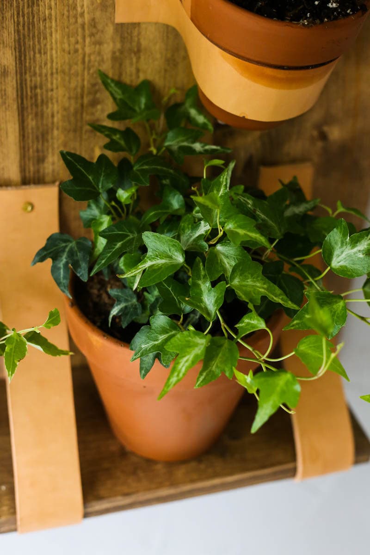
Query: From where this photo was taken, how far away is the leather strap at (320, 393), in m?
Result: 0.669
Query: Looking at this photo, is the green ivy leaf at (185, 356) or the terracotta pot at (139, 396) farther from where the picture was taken?
Result: terracotta pot
Query: Looking at this photo, what's the depth of the ivy leaf at (255, 285), in m?
Result: 0.477
Query: depth from camera for the terracotta pot rim at (121, 344)
I need it in m.
Result: 0.538
Query: How far back from the lens is the surface at (100, 183), in m?
Result: 0.544
